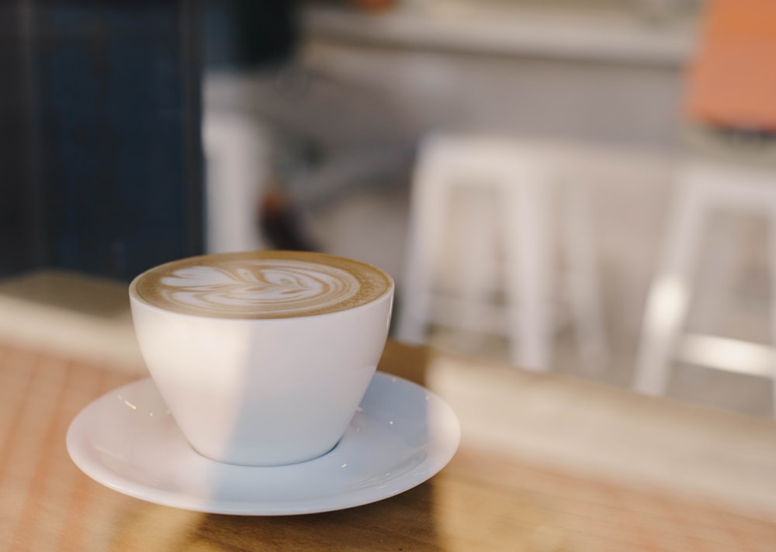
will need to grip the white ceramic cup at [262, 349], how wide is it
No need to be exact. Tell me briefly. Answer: The true width of the white ceramic cup at [262, 349] is 94 mm.
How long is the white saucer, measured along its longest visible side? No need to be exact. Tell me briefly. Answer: The true length of the white saucer, not its pixel size, is 154 mm.
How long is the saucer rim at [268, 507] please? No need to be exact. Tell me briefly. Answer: Along its longest axis, the saucer rim at [268, 507] measures 141 mm.
